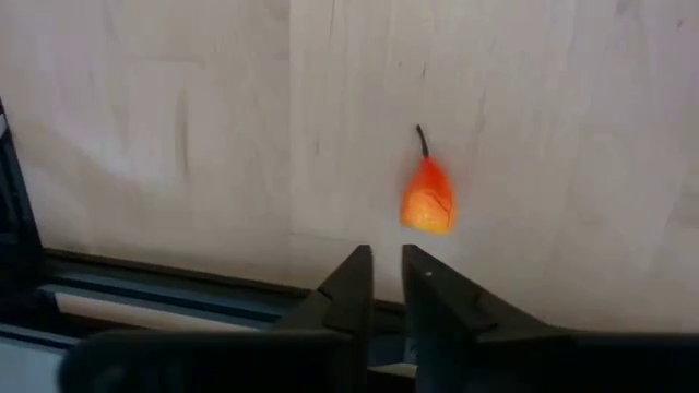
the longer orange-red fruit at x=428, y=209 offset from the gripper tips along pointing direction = 5.4 centimeters
